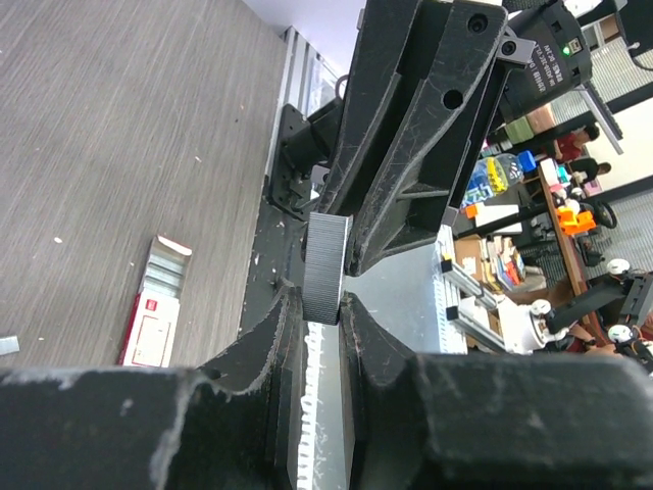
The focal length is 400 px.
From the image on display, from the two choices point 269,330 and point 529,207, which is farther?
point 529,207

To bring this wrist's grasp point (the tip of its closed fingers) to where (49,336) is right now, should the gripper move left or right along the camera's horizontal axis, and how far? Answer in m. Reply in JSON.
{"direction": "left", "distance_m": 0.207}

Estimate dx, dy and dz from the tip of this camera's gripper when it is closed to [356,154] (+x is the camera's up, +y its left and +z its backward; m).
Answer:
(0.053, -0.014, 0.000)

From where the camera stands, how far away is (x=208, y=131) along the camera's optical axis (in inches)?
19.60

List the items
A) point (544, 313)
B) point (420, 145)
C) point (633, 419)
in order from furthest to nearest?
point (544, 313), point (420, 145), point (633, 419)

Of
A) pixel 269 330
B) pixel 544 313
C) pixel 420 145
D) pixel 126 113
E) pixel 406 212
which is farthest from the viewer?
pixel 544 313

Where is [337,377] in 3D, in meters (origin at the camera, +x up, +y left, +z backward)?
(-0.171, -0.013, -0.527)

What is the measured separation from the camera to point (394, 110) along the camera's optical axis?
16.6cm

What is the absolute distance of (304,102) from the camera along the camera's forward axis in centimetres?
69.3

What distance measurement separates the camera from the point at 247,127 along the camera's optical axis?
0.557 m

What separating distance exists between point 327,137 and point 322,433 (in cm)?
37.0

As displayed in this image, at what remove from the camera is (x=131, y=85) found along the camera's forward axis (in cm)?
43.1

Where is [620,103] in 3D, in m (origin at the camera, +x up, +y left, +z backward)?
(1.148, -2.347, -3.170)

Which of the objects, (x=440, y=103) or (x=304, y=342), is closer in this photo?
(x=440, y=103)

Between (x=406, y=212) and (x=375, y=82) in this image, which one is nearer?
(x=375, y=82)

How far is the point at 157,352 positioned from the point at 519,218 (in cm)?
350.3

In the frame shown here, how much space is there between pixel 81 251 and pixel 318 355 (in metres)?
0.297

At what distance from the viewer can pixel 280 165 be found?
1.859 ft

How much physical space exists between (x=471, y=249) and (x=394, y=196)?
3.042 metres

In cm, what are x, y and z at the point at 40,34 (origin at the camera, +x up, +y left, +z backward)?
(20.0, 26.9, -37.2)

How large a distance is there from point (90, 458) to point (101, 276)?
1.180 ft

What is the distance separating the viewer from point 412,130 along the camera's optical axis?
0.150 metres

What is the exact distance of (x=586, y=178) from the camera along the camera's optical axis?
3.371 meters

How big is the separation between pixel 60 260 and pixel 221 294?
6.14 inches

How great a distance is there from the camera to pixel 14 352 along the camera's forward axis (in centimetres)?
28.1

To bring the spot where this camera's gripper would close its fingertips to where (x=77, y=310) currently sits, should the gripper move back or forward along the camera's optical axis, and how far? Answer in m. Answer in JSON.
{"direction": "forward", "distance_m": 0.170}

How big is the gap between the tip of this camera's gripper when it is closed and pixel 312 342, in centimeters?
37.8
